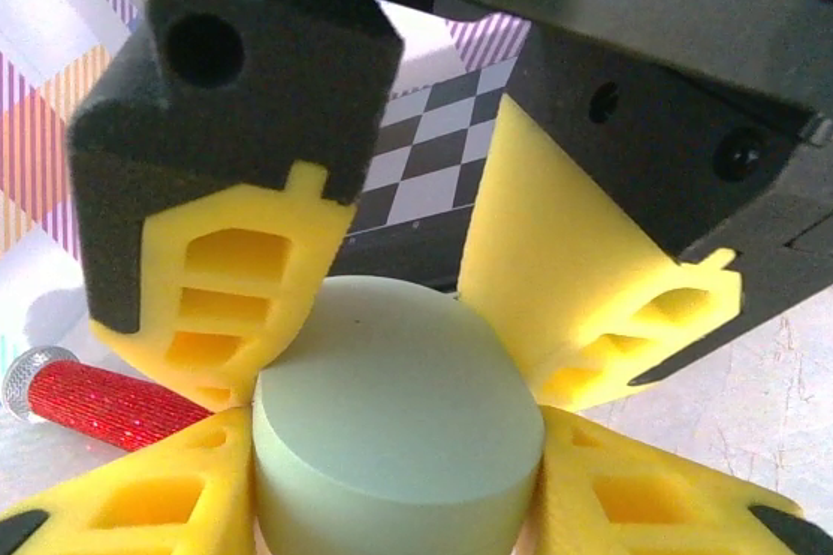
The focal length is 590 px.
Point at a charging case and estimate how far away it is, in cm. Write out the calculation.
Position in the image: (400, 442)
Opposite edges: (253, 430), (543, 430)
Apparent span = 543 − 253 = 290 px
Actual span ≈ 3.7 cm
Distance from the camera = focal length × actual span / apparent span = 590 × 3.7 / 290 = 7.5 cm
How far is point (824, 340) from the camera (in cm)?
21.0
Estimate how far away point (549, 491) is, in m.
0.066
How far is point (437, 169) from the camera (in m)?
0.344
